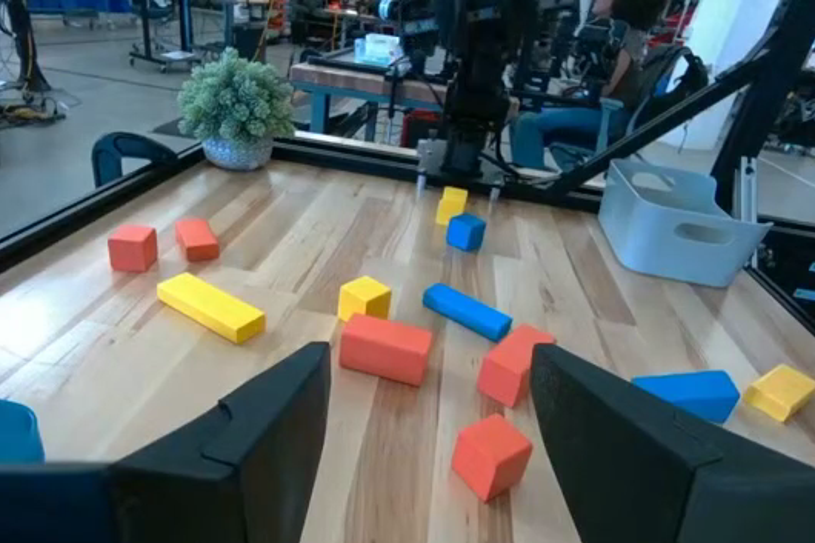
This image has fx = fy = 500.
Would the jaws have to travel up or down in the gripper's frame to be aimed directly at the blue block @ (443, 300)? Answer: Down
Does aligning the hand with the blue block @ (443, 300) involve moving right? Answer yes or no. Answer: Yes
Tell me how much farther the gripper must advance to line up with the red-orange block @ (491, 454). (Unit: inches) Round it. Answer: 5 in
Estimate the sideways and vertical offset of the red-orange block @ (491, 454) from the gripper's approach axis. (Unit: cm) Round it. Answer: Right by 4 cm / down by 12 cm
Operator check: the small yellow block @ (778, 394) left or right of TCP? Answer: Right
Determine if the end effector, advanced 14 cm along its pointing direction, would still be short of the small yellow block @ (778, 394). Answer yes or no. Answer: Yes
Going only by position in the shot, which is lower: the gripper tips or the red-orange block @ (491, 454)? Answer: The red-orange block @ (491, 454)
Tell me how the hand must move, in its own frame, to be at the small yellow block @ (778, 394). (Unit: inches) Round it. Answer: Right by 11 in / down by 6 in / forward by 9 in
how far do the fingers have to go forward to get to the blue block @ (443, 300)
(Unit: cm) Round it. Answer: 30 cm
